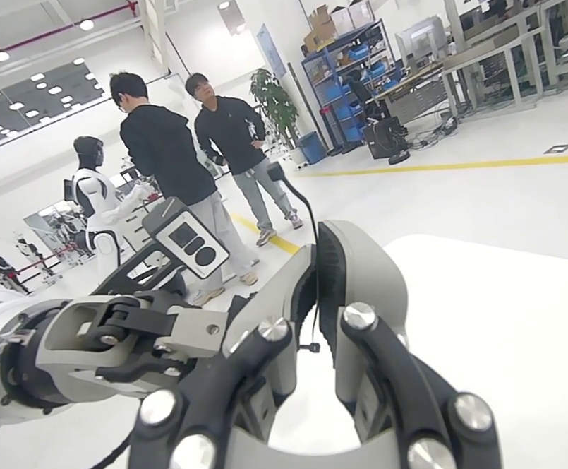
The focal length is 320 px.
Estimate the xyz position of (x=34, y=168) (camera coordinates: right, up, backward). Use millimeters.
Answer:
(-3990, 1062, -5606)

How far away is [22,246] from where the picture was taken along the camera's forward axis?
17.356 feet

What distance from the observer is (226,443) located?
0.210ft

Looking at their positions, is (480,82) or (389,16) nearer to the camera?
(480,82)

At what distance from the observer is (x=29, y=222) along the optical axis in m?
5.422

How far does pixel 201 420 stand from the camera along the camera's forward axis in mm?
67

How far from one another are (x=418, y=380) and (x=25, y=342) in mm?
213

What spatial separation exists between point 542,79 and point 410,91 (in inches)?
55.35

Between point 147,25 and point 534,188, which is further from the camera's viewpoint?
point 147,25

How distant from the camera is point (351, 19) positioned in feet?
15.210

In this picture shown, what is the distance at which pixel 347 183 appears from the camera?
369.4 centimetres

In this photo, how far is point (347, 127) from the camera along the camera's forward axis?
5.115m

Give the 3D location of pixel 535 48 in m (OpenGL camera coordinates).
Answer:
(2.561, 1.879, -2.955)

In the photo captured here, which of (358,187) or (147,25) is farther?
(147,25)

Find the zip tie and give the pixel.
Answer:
(317, 318)

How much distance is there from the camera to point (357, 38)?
4601mm

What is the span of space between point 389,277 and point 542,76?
14.042 ft

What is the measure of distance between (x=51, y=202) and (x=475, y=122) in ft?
20.872
